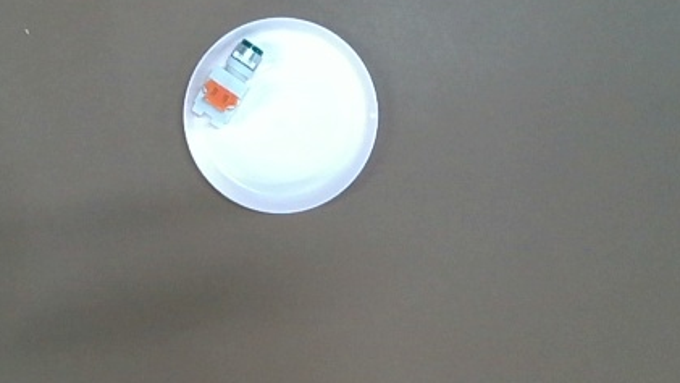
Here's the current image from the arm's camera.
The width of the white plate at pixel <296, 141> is 18.4 cm.
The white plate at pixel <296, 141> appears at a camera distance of 60.7 cm.
